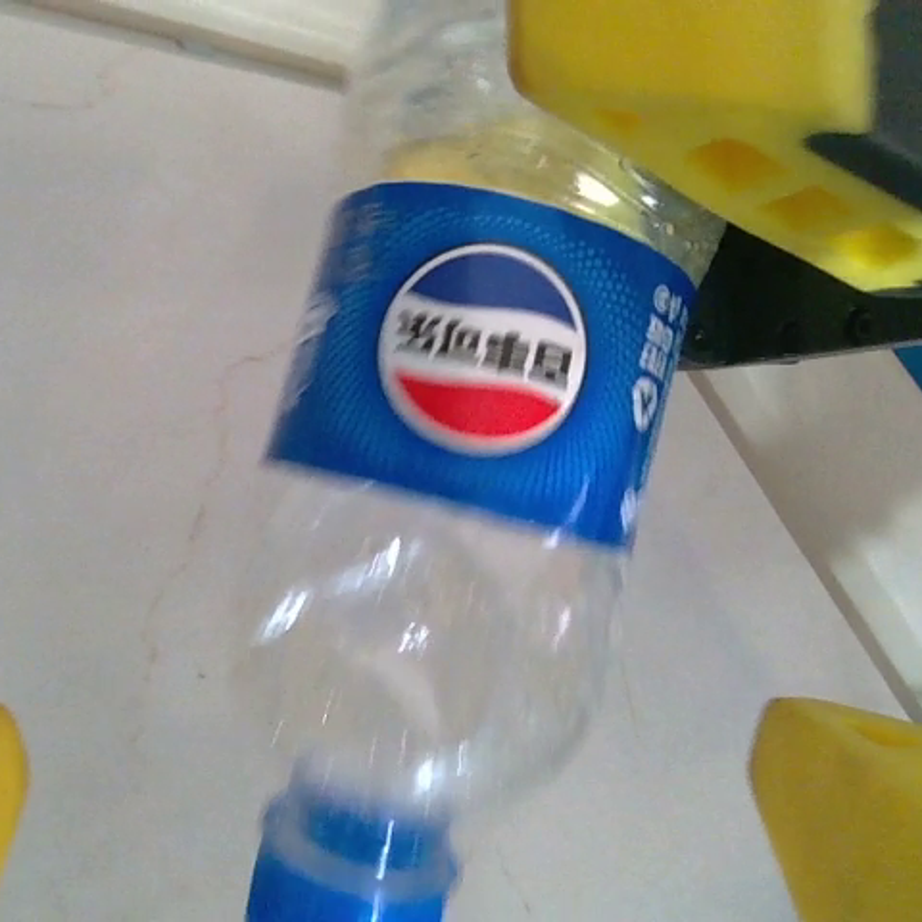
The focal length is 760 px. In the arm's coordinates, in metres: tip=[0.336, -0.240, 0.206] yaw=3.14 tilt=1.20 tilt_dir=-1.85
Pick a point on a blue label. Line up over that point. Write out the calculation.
Blue label: pixel (490, 350)
Spot straight below the gripper: (20, 913)
Error right in the picture ≈ -0.002 m
Error up in the picture ≈ 0.042 m
Picture right, in the arm's axes = (cos(yaw), sin(yaw)) = (cos(3.14), sin(3.14)) = (-1.000, 0.002)
Picture up, in the arm's axes = (-sin(yaw), cos(yaw)) = (-0.002, -1.000)
Move = error right · picture right + error up · picture up = -0.002 · (-1.000, 0.002) + 0.042 · (-0.002, -1.000) = (0.002, -0.042) m
Target = tip + move = (0.336, -0.240) + (0.002, -0.042) = (0.338, -0.282) m
Length of the move = √(0.002² + (-0.042)²) = 0.042 m
Already lined up (within 0.02 m)? 0.042 ≥ 0.02, so no
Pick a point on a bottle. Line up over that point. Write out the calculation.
Bottle: pixel (463, 436)
Spot straight below the gripper: (20, 913)
Error right in the picture ≈ -0.001 m
Error up in the picture ≈ 0.034 m
Picture right, in the arm's axes = (cos(yaw), sin(yaw)) = (cos(3.14), sin(3.14)) = (-1.000, 0.002)
Picture up, in the arm's axes = (-sin(yaw), cos(yaw)) = (-0.002, -1.000)
Move = error right · picture right + error up · picture up = -0.001 · (-1.000, 0.002) + 0.034 · (-0.002, -1.000) = (0.001, -0.034) m
Target = tip + move = (0.336, -0.240) + (0.001, -0.034) = (0.337, -0.274) m
Length of the move = √(0.001² + (-0.034)²) = 0.034 m
Already lined up (within 0.02 m)? 0.034 ≥ 0.02, so no
